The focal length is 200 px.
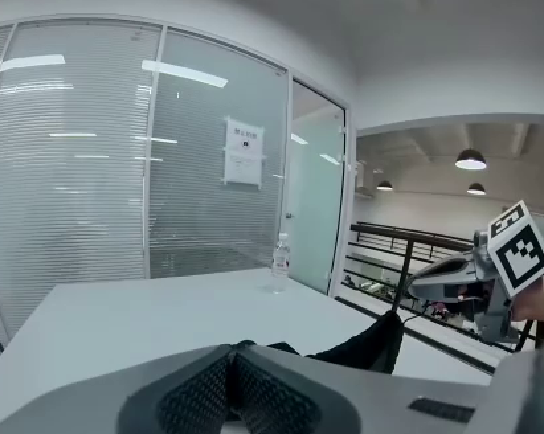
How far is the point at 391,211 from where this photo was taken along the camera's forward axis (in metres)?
4.25

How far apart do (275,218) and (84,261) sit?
4.771 feet

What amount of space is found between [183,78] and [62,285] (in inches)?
55.51

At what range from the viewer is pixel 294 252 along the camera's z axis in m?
2.28

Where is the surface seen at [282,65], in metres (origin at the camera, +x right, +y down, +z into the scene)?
(0.143, -1.376, 1.658)

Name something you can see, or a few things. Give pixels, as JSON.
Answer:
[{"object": "bag", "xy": [375, 344]}]

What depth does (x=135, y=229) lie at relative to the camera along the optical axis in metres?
1.04

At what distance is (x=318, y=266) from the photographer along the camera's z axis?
2387mm

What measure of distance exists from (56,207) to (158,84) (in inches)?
39.03

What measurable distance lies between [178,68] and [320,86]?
1.43 meters

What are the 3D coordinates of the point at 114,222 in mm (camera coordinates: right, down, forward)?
(-919, 8, 954)

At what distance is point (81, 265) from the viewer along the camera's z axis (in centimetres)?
82.3

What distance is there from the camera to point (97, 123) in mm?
861

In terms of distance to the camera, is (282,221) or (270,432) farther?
(282,221)

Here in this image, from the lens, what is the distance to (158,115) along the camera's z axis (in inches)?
42.86

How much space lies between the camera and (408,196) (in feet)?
13.14

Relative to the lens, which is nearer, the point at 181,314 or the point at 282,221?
the point at 181,314
